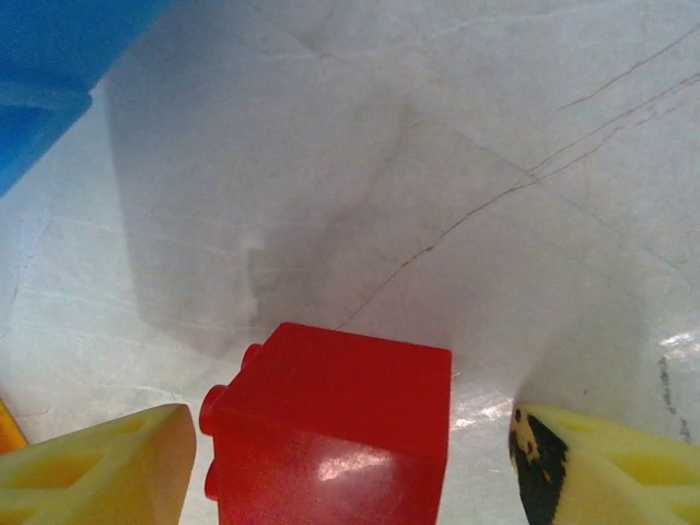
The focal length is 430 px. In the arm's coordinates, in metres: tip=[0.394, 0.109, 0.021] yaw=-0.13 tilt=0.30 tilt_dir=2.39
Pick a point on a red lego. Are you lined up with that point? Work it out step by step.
Red lego: at (329, 427)
Going straight down, the gripper lands at: (351, 426)
Offset right in the picture ≈ 0.002 m
Offset up in the picture ≈ 0.016 m
Picture right, in the arm's axes = (cos(yaw), sin(yaw)) = (cos(-0.13), sin(-0.13)) = (0.992, -0.130)
Picture up, in the arm's axes = (-sin(yaw), cos(yaw)) = (0.130, 0.992)
Move = offset right · picture right + offset up · picture up = 0.002 · (0.992, -0.130) + 0.016 · (0.130, 0.992) = (0.004, 0.016) m
Goal = tip + move = (0.394, 0.109) + (0.004, 0.016) = (0.398, 0.125) m
Distance to move = √(0.004² + 0.016²) = 0.016 m
Lined up (within 0.02 m)? 0.016 < 0.02, so yes
